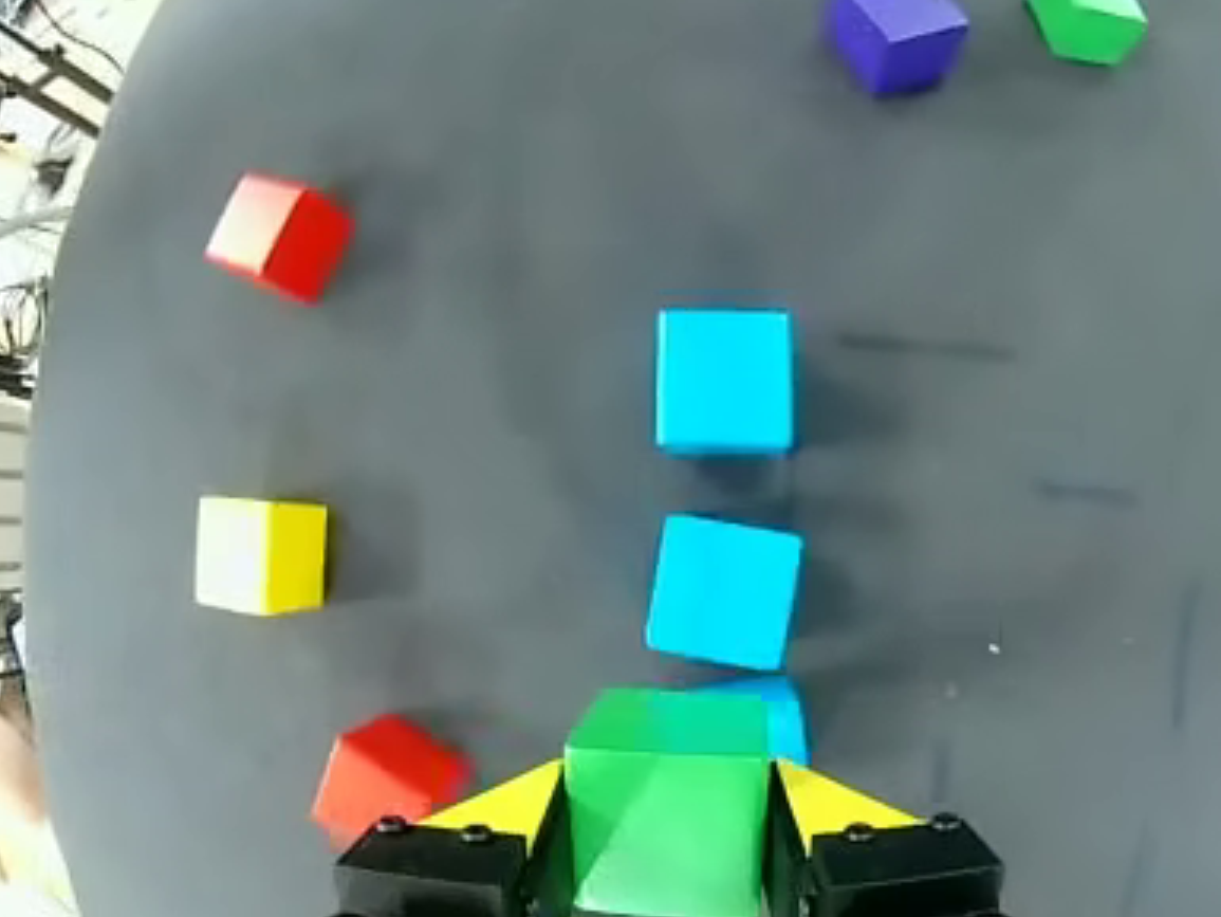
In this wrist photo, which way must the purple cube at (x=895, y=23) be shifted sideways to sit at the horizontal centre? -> left
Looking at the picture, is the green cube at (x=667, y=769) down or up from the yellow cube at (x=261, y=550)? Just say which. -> down
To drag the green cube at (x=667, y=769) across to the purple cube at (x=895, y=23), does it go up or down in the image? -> up
